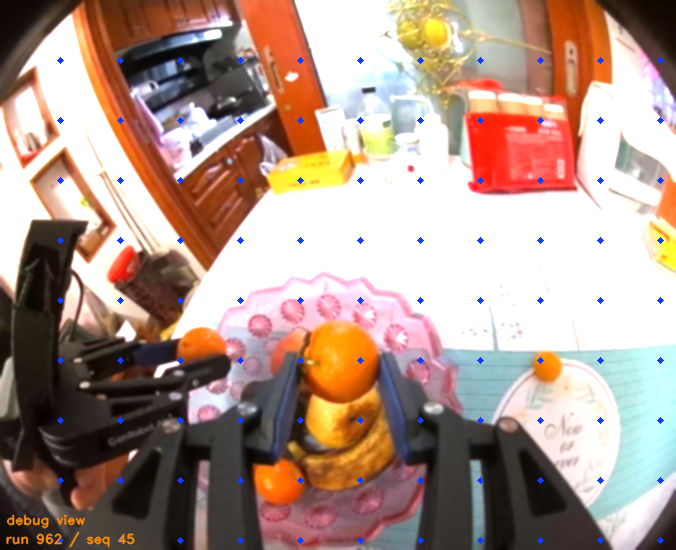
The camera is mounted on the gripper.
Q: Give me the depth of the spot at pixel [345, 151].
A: 0.543 metres
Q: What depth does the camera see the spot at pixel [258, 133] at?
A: 1.523 metres
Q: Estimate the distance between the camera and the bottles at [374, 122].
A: 0.465 metres
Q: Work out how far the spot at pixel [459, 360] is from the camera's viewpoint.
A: 0.258 metres
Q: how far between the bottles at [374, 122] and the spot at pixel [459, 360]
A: 0.486 metres
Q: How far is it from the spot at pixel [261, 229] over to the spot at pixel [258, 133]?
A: 1.483 metres
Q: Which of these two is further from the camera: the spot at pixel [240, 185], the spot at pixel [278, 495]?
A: The spot at pixel [240, 185]
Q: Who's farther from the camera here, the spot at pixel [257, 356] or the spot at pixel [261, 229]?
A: The spot at pixel [261, 229]
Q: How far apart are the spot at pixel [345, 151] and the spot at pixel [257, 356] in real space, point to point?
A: 0.489 metres
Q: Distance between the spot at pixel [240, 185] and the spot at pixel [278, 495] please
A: 1.647 metres
